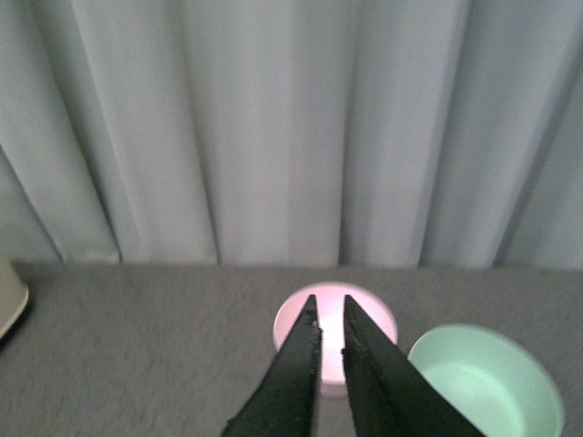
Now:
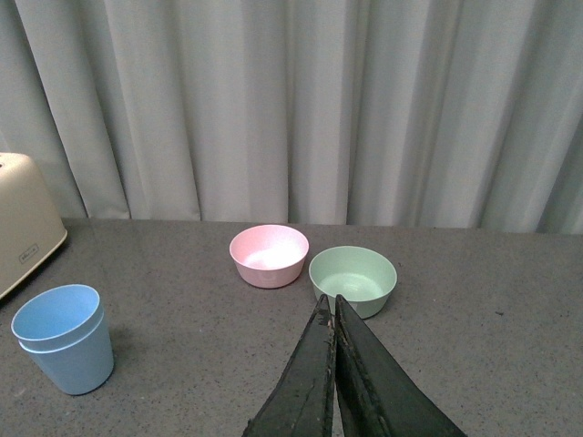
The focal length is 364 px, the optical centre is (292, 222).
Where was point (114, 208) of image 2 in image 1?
[97, 249]
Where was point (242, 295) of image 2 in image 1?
hidden
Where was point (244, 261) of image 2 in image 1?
hidden
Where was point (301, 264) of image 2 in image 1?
hidden
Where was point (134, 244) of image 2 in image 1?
[127, 308]
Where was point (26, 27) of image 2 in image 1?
out of view
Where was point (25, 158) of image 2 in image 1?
out of view
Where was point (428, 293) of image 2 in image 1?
out of view
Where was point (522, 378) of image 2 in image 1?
out of view
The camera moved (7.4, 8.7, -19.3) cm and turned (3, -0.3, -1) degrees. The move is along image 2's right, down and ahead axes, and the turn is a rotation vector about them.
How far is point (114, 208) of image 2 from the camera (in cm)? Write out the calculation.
Same point in image 1: (97, 249)
Lens distortion: small
With the camera's turn undone = (97, 249) rotated by (-3, 0.3, 1) degrees = (98, 265)
Parallax in y = 265 - 208 = 57 px
Pixels from centre = 265 - 222 = 43 px
Depth = (focal length × move down - pixels from centre × move ahead) / parallax = (364 × 8.7 - 43 × (-19.3)) / 57 = (3166.8 - (-829.9)) / 57 = 3996.7 / 57 = 70.1 cm
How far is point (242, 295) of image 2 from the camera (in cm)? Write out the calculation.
Same point in image 1: hidden, so can't triangulate
Depth by eye ≈ 51.7 cm
